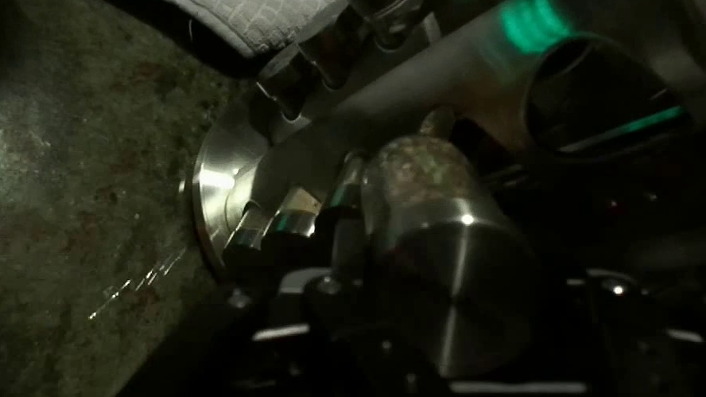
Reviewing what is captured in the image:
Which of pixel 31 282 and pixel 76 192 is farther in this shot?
pixel 76 192

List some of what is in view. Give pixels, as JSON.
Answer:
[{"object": "jar", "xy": [425, 169]}]

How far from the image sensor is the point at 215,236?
1.257 ft

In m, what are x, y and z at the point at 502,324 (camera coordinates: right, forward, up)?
(0.037, 0.145, -0.031)

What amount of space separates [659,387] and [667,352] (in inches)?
0.44

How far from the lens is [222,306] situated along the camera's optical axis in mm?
115

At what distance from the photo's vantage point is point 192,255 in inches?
15.62

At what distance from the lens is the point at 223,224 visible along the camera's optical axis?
38.6 centimetres

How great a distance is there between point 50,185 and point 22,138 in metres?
0.03

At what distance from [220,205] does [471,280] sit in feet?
0.89

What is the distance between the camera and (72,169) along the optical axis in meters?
0.37

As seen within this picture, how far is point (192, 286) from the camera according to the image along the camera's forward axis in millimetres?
392

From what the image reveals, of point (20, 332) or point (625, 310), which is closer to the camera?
point (625, 310)

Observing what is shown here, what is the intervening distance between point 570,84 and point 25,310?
12.49 inches

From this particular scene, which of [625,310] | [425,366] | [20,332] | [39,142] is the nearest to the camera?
[425,366]

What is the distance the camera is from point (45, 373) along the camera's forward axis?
1.102 ft

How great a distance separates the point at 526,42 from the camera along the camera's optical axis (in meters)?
0.21

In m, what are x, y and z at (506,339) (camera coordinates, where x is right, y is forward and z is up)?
(0.038, 0.147, -0.035)
